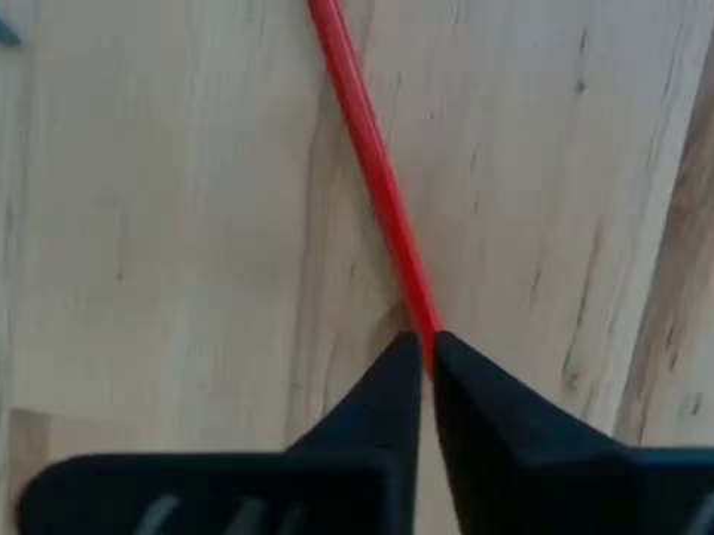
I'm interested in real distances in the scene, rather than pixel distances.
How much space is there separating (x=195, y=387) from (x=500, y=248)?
95 mm

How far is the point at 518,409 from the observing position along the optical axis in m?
0.07

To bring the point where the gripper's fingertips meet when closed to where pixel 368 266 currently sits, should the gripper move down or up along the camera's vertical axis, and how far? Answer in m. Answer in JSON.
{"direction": "up", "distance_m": 0.019}

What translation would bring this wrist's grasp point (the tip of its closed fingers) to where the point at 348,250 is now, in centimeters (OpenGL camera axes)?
(-1.9, 2.3, -2.4)

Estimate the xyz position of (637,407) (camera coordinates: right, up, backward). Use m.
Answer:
(0.079, -0.040, -0.131)

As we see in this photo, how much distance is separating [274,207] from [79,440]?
0.09 m

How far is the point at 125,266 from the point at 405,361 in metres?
0.09

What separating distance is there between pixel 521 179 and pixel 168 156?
0.10 m

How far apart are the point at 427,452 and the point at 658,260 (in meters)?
0.08

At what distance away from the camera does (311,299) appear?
0.442ft

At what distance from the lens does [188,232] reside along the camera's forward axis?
0.443ft

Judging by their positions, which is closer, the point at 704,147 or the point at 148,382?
the point at 704,147

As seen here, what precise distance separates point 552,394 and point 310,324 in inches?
2.80

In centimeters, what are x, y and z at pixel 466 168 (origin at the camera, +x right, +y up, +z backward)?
(2.9, 2.6, -12.6)

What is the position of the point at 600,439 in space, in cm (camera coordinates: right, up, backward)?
(3.1, -2.2, -6.0)

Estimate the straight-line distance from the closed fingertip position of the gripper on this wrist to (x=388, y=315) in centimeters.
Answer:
2.7

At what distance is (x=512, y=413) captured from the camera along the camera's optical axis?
66 millimetres

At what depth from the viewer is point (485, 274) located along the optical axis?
13.0 centimetres

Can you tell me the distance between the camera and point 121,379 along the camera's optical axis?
0.14 meters

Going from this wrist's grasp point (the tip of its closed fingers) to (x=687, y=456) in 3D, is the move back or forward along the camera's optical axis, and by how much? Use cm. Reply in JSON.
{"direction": "back", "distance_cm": 7.4}

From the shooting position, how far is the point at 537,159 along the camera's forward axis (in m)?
0.12

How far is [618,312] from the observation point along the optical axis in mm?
128

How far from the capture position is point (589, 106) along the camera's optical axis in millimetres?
122
